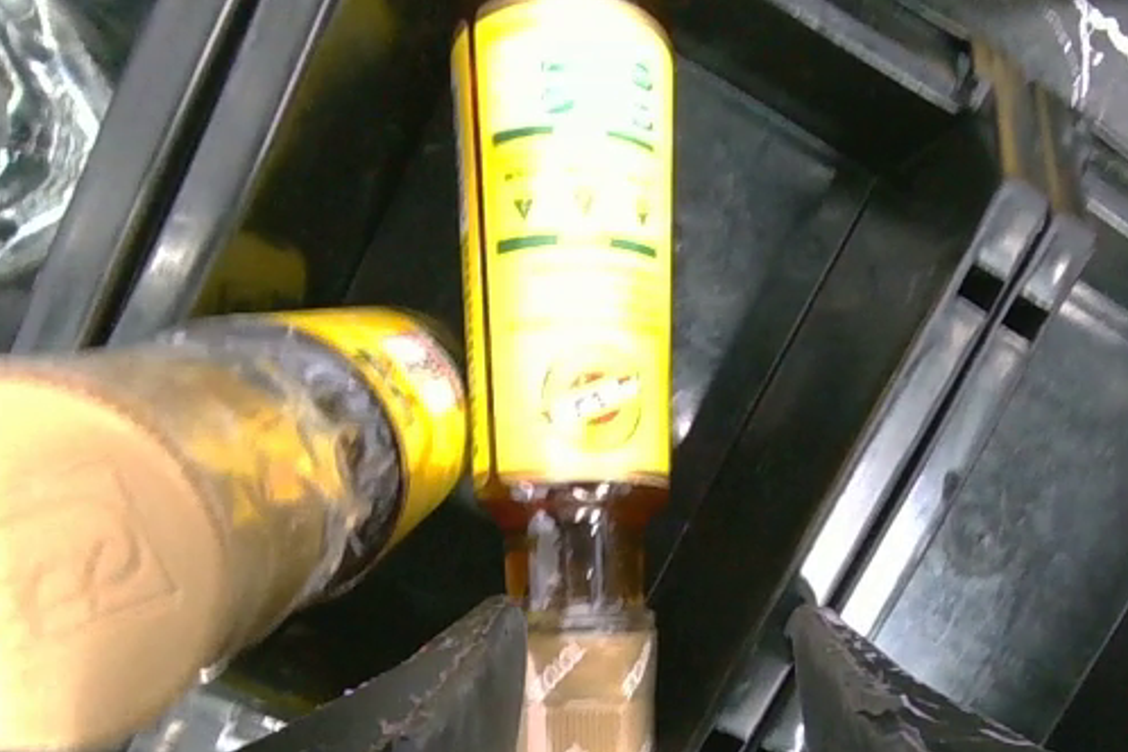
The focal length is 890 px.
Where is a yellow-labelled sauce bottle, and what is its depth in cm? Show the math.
Location: (560, 55)
Opposite edges: (470, 364), (669, 364)
Size in pixels = 669 - 470 = 199 px
True size ≈ 3.6 cm
Distance from the camera = focal length · true size / size in pixels = 890 · 3.6 / 199 = 16.1 cm
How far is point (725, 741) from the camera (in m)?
0.15
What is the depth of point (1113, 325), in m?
0.23
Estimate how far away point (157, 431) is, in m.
0.06
